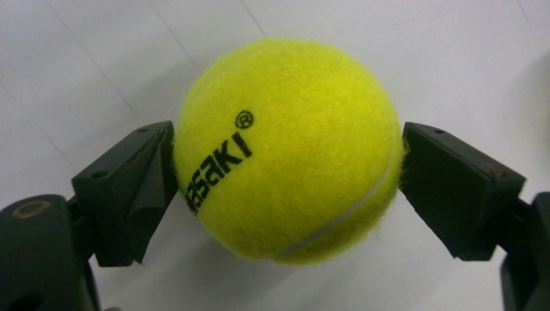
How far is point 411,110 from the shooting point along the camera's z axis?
13.6 centimetres

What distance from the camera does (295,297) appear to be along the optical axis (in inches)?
5.06

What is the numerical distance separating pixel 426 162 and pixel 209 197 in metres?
0.063

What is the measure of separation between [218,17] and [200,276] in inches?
4.30

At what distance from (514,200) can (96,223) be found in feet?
0.327

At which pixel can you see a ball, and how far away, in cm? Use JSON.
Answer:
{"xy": [284, 152], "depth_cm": 5.4}

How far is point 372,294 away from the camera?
0.137m

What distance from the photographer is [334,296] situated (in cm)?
13.2

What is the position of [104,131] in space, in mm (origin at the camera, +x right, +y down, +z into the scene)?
(-66, -9, 109)

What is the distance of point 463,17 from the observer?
13.9 cm

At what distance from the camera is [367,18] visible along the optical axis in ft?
0.423

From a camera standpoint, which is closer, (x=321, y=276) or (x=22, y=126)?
(x=22, y=126)

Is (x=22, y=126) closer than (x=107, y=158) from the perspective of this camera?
No

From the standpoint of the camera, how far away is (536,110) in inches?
5.97

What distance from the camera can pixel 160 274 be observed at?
0.380ft

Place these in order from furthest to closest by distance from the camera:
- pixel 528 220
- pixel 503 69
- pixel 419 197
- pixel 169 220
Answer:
pixel 503 69, pixel 169 220, pixel 419 197, pixel 528 220

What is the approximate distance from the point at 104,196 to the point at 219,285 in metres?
0.076

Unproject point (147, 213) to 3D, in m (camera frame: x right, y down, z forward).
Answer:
(-0.034, 0.016, 0.075)
